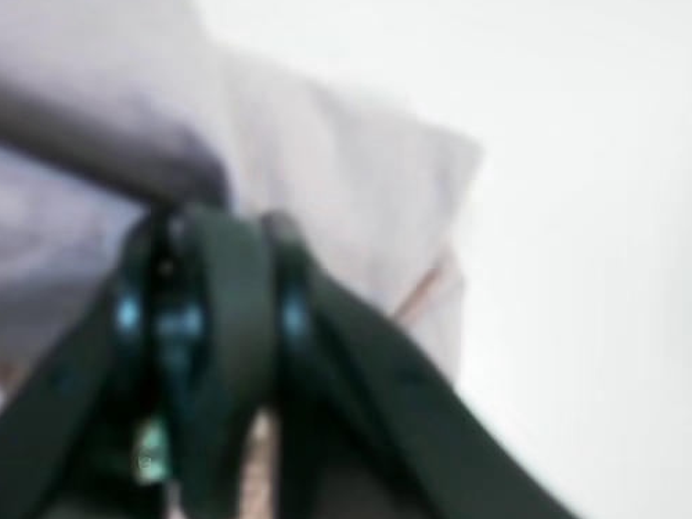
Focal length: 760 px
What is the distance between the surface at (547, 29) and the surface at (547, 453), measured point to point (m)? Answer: 0.101 meters
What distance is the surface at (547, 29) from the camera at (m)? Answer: 0.178 meters
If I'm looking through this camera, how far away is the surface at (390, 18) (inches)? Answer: 6.3 inches
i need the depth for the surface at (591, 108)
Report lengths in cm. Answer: 18.8 centimeters
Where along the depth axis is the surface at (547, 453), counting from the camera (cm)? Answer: 19.6 centimeters
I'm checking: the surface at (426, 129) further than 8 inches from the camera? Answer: no
